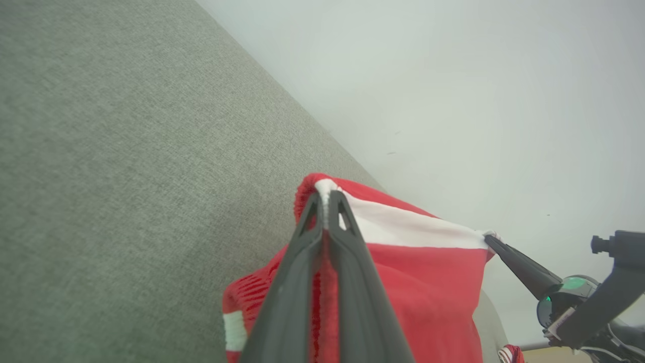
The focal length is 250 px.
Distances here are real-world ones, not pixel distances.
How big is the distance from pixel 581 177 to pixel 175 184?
71.7cm

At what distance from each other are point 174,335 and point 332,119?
1.461 feet

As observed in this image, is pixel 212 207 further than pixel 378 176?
No

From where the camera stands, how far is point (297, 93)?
46.6 centimetres

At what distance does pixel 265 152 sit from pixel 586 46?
0.519 metres

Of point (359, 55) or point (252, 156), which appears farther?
point (359, 55)

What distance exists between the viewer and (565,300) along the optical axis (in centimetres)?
22.2

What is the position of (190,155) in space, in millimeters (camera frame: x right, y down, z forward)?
(-83, -23, 151)

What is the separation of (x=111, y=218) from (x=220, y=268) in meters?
0.056

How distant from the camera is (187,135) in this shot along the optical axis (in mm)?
156

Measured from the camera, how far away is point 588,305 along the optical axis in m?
0.204

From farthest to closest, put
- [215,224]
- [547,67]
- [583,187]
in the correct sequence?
[583,187], [547,67], [215,224]

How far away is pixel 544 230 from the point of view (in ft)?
1.909

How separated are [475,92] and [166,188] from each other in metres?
0.488

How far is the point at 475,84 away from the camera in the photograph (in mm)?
413

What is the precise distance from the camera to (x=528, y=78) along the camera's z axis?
39.3 cm

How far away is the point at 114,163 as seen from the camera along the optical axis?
117mm

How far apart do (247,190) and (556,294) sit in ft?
1.001

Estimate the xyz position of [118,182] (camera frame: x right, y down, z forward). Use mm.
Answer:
(-99, -5, 114)

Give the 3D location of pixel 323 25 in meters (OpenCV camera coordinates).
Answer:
(0.001, -0.272, 0.391)

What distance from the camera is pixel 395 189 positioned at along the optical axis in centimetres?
57.0

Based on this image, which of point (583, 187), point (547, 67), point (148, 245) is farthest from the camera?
point (583, 187)
